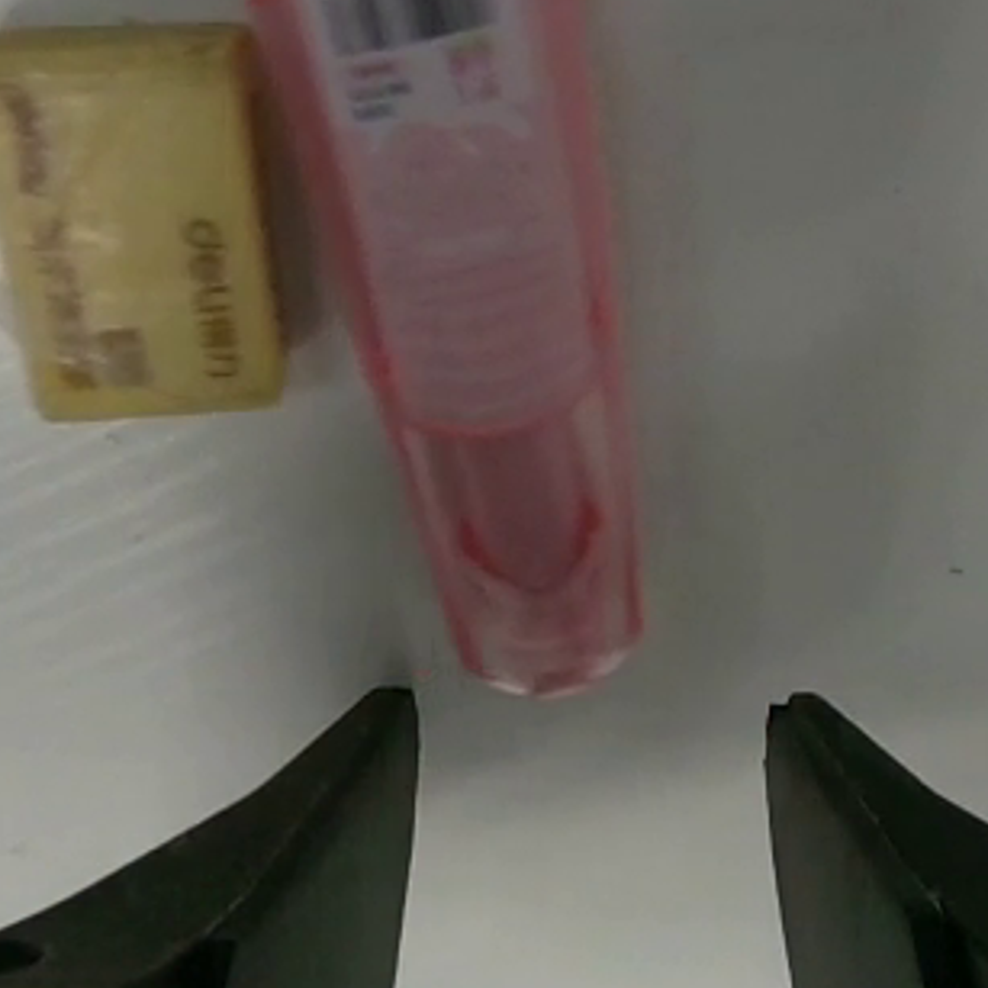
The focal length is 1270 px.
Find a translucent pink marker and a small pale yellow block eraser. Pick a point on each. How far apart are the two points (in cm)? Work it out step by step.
Translucent pink marker: at (416, 1), depth ≈ 10.0 cm
Small pale yellow block eraser: at (117, 152), depth ≈ 10.3 cm
Gap in the image plane ≈ 2.7 cm
Depth gap = 10.3 - 10.0 = 0.3 cm
Total distance = sqrt(gap in the image plane^2 + depth gap^2) = sqrt(2.7^2 + 0.3^2) = 2.7 cm
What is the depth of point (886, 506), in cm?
14.6
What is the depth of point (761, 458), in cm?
14.0
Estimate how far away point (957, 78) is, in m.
0.123
